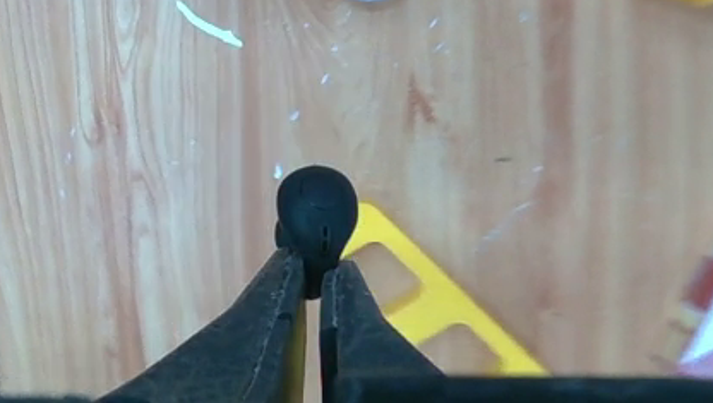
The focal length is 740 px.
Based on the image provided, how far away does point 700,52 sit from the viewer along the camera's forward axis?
13.27 inches

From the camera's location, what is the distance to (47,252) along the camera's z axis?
334 mm

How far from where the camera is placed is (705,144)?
34.5 cm

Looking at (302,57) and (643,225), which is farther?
(643,225)

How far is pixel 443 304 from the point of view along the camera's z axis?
13.16 inches

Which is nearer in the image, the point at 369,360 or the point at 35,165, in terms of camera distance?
the point at 369,360

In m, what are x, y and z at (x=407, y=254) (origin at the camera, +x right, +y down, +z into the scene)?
(0.022, 0.023, 0.329)

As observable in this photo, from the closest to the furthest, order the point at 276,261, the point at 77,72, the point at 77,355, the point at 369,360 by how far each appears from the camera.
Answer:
1. the point at 369,360
2. the point at 276,261
3. the point at 77,72
4. the point at 77,355

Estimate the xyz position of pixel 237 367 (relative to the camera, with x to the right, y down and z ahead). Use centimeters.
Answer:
(-1.4, 2.0, 9.0)

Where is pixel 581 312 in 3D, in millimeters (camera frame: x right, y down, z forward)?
(108, 53, 356)

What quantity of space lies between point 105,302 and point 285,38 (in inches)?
5.79

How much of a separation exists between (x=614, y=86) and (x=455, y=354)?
0.476ft

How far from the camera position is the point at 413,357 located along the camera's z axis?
0.094m

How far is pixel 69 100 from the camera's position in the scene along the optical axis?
323mm

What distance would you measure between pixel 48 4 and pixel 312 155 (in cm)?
13.3

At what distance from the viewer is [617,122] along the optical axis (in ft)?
1.117

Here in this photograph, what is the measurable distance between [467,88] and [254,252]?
123mm

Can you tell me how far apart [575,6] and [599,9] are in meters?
0.011

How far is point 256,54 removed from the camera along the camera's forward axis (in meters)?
0.324

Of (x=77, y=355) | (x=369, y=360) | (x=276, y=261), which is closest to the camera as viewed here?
(x=369, y=360)

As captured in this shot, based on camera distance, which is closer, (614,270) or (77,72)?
(77,72)

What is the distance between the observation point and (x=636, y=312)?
1.171 feet

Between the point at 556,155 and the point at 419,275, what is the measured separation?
0.278 ft
